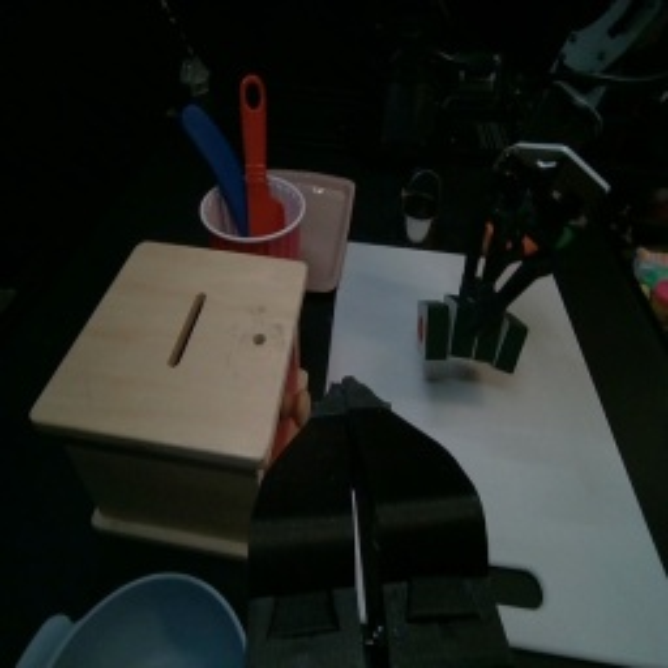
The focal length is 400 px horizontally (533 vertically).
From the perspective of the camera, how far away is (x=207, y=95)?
2.409 ft

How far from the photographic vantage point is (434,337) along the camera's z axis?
311mm

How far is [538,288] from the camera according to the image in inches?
16.70

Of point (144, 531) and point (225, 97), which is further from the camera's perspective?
point (225, 97)

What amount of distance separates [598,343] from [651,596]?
0.187 metres

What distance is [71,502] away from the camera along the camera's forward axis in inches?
11.07

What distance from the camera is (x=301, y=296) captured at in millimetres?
269

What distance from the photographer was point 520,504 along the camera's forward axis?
0.921 feet

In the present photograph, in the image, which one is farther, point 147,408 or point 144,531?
point 144,531

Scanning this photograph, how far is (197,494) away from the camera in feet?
0.757

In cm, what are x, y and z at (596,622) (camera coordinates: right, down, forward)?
(15.5, 12.8, 23.7)

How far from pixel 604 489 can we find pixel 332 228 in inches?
13.18

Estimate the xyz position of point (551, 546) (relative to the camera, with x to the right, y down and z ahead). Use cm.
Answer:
(14.3, 10.5, 26.3)

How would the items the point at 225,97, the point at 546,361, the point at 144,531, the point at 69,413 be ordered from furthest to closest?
the point at 225,97, the point at 546,361, the point at 144,531, the point at 69,413

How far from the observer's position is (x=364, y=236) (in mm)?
480

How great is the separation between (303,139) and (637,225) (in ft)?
3.029

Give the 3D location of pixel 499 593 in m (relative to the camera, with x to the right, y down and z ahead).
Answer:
(0.102, 0.121, 0.249)

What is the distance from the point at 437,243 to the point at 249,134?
239 mm

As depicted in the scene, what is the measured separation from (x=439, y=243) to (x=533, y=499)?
0.254 meters

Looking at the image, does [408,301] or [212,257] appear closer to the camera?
[212,257]

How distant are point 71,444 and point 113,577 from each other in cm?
7.5

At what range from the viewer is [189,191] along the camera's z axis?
1.764 ft

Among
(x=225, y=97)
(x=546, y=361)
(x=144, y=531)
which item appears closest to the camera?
(x=144, y=531)
